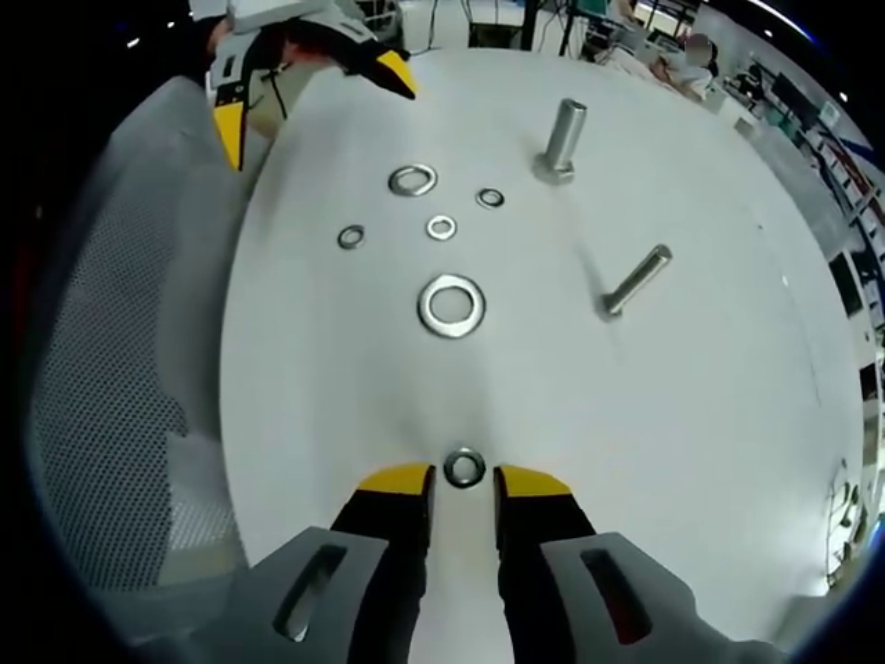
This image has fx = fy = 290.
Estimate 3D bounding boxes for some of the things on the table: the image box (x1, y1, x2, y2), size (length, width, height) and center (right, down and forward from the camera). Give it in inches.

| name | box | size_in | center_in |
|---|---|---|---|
| silver metal bolt | [602, 245, 673, 317] | [0.4, 0.3, 2.3] | [3.6, -0.9, 4.8] |

